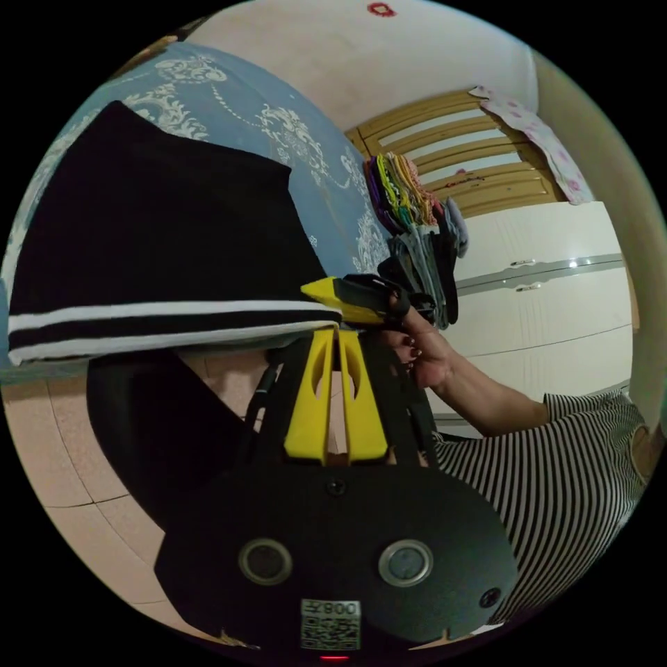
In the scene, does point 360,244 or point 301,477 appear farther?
point 360,244

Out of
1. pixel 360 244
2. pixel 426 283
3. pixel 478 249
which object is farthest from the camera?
pixel 478 249

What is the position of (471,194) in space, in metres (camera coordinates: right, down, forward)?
(1.415, -1.550, 1.398)

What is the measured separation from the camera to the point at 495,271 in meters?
1.404

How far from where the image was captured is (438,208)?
1215 millimetres

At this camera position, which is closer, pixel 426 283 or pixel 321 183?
pixel 321 183

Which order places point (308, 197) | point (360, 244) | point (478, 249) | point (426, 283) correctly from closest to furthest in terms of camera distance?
1. point (308, 197)
2. point (360, 244)
3. point (426, 283)
4. point (478, 249)

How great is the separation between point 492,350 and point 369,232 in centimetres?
171.8

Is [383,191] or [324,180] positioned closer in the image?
[324,180]

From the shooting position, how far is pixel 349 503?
4.4 cm

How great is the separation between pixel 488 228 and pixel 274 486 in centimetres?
224.7

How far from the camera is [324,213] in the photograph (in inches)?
19.67

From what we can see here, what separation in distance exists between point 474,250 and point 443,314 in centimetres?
125.9

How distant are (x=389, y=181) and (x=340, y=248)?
74.2 cm

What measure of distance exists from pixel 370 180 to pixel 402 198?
0.243m

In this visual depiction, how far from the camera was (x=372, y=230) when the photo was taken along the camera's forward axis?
31.75 inches

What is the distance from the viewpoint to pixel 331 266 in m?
0.480

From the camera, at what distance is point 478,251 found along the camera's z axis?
1.463 meters

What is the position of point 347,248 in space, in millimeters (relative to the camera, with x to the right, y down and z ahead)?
(32, -293, 573)

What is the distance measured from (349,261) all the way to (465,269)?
1.661m

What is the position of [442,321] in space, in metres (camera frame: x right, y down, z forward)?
(0.529, -0.102, 0.889)

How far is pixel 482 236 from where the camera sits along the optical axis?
4.584ft

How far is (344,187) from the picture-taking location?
2.142 ft
